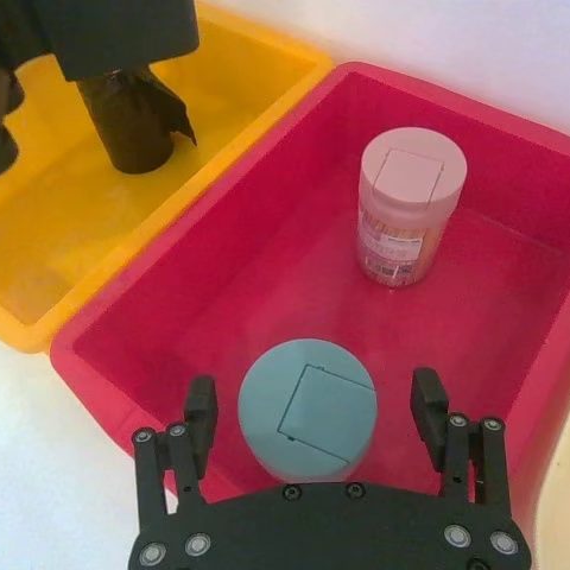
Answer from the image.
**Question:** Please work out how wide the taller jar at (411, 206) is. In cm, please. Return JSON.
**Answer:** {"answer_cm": 4.7}

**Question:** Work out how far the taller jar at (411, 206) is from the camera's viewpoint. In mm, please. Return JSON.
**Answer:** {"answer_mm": 211}

